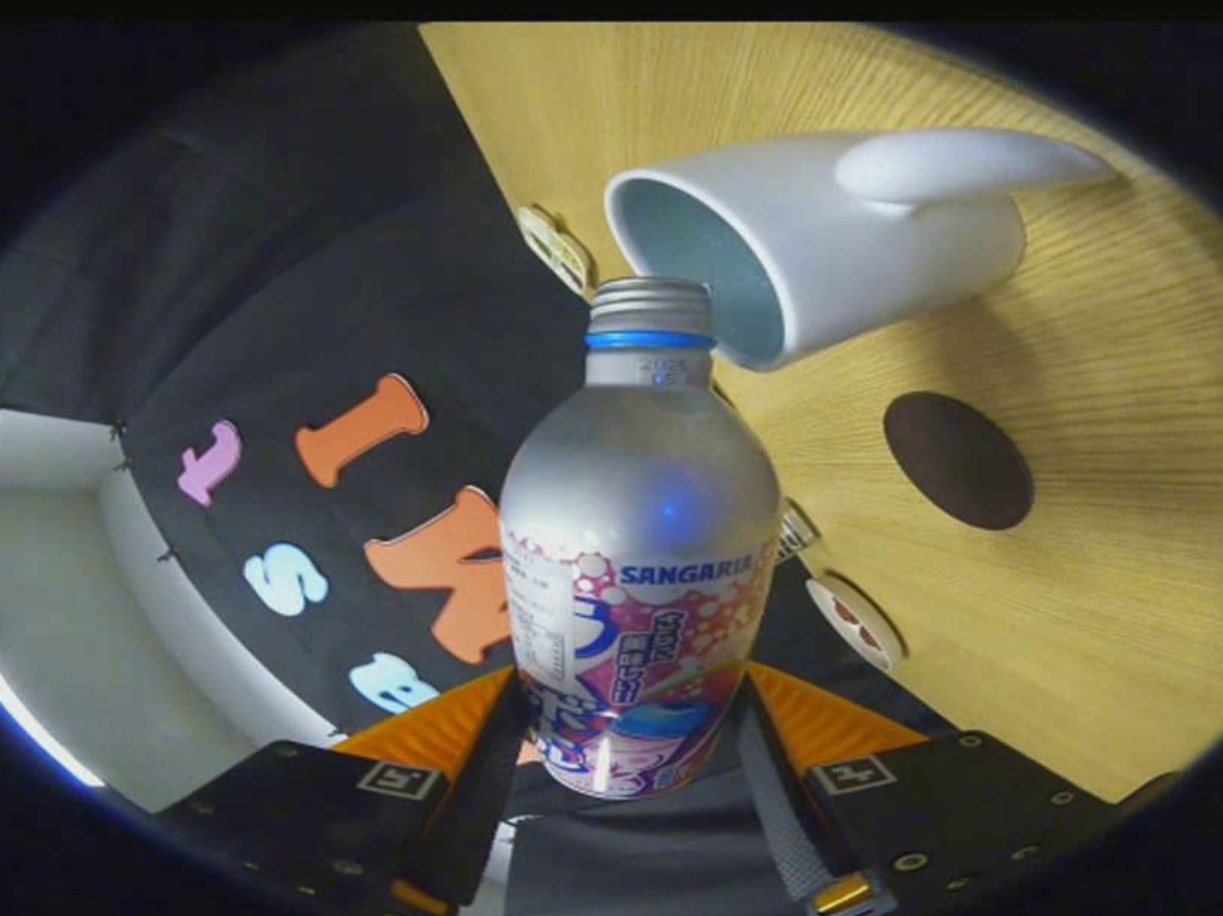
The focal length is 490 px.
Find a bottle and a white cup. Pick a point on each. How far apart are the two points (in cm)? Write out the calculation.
Bottle: pixel (639, 540), depth ≈ 8.8 cm
White cup: pixel (824, 241), depth ≈ 7.3 cm
Offset across the image ≈ 7.2 cm
Depth offset = 8.8 − 7.3 = 1.5 cm
Distance = √(offset across the image² + depth offset²) = √(7.2² + 1.5²) = 7.4 cm
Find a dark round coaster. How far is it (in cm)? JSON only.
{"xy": [960, 460], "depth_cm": 19.6}
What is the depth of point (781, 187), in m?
0.07
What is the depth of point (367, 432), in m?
0.85
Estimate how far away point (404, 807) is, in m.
0.06
